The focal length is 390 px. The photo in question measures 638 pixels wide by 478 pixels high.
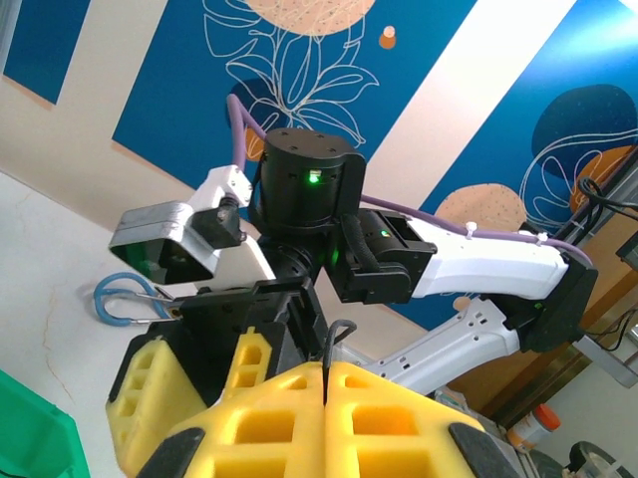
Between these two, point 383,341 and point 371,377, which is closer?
point 371,377

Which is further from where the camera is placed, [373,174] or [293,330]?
[373,174]

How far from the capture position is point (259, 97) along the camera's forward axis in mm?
667

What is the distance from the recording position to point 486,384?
3.479 ft

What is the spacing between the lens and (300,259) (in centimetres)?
27.9

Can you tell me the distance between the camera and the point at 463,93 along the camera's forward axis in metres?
0.637

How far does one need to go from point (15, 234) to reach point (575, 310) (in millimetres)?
749

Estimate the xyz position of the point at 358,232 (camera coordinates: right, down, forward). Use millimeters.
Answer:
(28, -4, 288)

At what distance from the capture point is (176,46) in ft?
2.136

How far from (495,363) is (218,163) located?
867mm

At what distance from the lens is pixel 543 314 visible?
41.7cm

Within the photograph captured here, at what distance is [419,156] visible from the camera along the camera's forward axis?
0.679m

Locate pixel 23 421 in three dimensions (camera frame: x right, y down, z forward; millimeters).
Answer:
(-257, 159, 337)

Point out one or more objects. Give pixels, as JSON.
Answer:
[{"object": "thin black cable", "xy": [337, 339]}]

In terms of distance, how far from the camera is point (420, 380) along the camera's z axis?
1.465 feet

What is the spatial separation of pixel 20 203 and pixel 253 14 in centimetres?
48.8

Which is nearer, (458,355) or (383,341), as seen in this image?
(458,355)

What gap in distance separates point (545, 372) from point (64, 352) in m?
1.068
